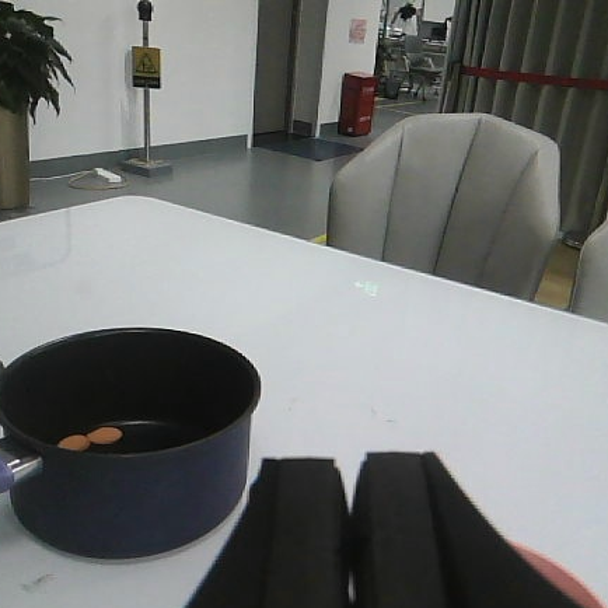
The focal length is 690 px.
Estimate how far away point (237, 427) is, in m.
0.43
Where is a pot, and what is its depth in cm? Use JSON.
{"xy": [136, 496], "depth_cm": 40.8}
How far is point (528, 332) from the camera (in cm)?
83.7
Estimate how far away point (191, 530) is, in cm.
44.1
